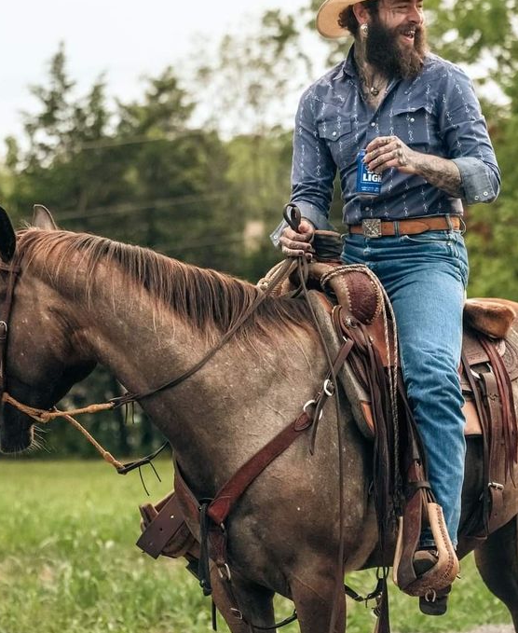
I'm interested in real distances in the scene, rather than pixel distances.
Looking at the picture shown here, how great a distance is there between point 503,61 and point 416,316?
42.8 ft

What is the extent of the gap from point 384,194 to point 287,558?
1459 millimetres

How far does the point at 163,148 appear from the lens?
4107 cm

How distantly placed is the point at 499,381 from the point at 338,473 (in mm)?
1011

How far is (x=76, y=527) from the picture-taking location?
1213 cm

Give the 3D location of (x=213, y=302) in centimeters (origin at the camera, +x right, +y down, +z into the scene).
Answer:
(-16, -5, 465)

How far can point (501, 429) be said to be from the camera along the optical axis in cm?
520

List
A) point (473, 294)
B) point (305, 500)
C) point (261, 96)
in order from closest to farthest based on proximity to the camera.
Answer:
point (305, 500) → point (473, 294) → point (261, 96)

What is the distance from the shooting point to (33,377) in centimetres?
447

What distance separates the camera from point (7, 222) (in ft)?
14.4

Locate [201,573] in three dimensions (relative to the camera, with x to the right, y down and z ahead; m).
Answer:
(-0.20, 0.91, 4.59)

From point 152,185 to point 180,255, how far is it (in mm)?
2788

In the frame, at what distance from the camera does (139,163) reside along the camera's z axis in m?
41.0

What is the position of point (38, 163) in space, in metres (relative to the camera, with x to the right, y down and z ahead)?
(-6.81, -4.72, 39.95)

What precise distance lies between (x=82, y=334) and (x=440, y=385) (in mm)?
1298

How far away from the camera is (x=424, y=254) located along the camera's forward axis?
4968 mm

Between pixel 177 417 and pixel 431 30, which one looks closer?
pixel 177 417

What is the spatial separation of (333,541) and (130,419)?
2.87 feet

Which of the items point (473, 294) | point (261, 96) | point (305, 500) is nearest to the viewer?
point (305, 500)

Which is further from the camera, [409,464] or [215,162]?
[215,162]

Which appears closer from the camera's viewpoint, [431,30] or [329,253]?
[329,253]

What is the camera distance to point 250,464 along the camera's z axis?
4.44 metres

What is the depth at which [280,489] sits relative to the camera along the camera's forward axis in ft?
14.5
